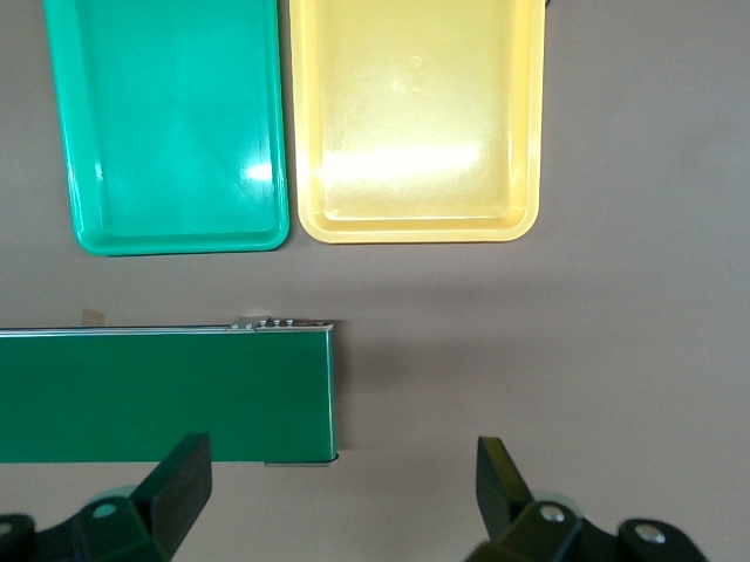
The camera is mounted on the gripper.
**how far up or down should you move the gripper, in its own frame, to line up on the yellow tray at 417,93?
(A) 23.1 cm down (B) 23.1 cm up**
B

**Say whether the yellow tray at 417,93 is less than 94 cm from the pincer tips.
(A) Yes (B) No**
A

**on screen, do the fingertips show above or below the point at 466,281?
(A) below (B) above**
A

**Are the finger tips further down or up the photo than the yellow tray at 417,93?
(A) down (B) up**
A

